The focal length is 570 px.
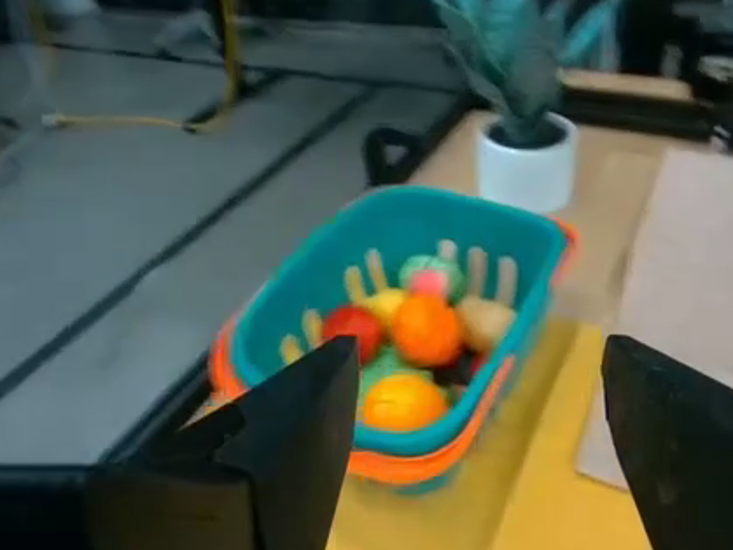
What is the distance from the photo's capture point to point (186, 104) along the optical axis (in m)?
3.068

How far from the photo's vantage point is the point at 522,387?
399mm

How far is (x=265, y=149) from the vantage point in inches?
101.61

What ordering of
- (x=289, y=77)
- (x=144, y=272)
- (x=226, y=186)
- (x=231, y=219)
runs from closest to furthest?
1. (x=144, y=272)
2. (x=231, y=219)
3. (x=226, y=186)
4. (x=289, y=77)

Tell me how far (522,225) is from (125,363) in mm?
1546

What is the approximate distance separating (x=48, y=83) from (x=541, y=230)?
388.9 centimetres

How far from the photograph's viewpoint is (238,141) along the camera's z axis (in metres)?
2.686

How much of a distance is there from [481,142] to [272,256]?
4.956 feet

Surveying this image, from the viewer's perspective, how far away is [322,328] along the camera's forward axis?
41.5 cm

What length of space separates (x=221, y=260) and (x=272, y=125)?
100.5cm

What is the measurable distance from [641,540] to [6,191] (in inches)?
112.80

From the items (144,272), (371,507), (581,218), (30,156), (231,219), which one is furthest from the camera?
(30,156)

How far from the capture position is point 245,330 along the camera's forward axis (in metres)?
0.350

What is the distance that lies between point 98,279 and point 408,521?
1.917 meters

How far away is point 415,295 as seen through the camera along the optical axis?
404 mm

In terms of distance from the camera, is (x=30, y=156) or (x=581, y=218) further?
(x=30, y=156)

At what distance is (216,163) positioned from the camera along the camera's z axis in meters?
2.533

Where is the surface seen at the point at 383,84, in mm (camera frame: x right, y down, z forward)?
(97, -1007, 2989)

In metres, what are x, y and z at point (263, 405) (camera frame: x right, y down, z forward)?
(-0.013, 0.017, 0.076)

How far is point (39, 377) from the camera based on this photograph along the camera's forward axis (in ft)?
5.585

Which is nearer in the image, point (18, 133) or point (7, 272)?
point (7, 272)

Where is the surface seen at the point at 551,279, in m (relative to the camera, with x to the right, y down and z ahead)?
(0.116, 0.003, 0.344)
